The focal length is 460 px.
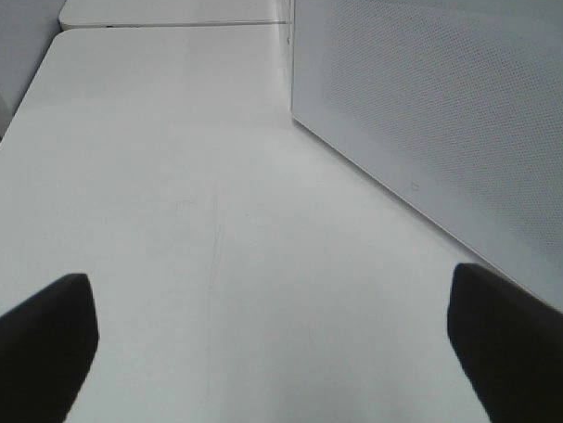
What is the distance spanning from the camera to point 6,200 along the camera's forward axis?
1.571ft

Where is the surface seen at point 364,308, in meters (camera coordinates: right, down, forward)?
(0.071, 0.083, 0.400)

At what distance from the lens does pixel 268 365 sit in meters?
0.369

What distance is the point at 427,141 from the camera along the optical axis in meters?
0.399

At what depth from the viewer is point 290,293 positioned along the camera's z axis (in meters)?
0.409

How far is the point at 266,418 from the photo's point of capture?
345 mm

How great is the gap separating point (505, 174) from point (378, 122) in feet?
0.412

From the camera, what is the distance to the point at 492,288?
0.342 feet

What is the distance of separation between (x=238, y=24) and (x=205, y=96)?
18.4 centimetres

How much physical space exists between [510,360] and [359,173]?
0.411 m

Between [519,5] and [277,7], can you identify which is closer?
[519,5]

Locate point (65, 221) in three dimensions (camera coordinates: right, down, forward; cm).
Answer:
(-21.7, 1.0, 46.2)

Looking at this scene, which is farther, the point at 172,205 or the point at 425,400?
the point at 172,205

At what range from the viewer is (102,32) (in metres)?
0.690

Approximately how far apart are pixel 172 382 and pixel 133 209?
18.6 centimetres

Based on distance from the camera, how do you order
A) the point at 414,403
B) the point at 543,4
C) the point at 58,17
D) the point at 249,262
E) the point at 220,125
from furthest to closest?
1. the point at 58,17
2. the point at 220,125
3. the point at 249,262
4. the point at 414,403
5. the point at 543,4

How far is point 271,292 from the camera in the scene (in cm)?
41.0

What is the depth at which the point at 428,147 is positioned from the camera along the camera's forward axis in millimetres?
400

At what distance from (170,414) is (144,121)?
34.6 cm

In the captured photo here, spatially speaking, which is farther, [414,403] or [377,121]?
[377,121]

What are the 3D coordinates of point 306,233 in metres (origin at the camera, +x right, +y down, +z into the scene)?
(0.025, 0.021, 0.451)

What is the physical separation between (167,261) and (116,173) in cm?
13.5

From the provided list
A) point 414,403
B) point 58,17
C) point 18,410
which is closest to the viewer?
point 18,410
